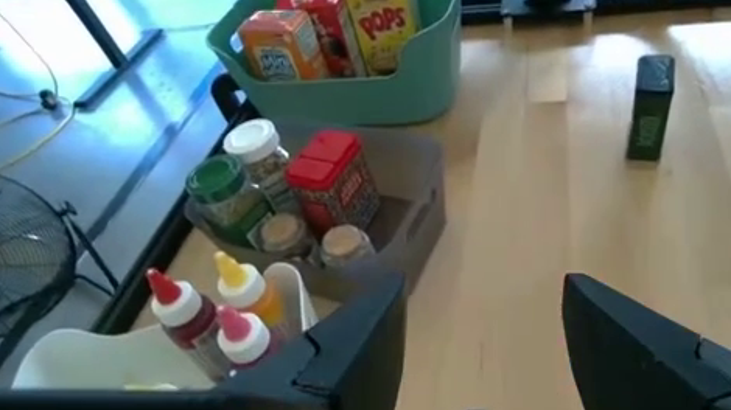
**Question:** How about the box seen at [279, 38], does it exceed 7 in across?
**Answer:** no

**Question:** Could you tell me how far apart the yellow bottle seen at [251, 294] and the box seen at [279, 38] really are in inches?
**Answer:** 12.5 in

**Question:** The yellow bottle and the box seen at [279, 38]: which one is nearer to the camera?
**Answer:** the yellow bottle

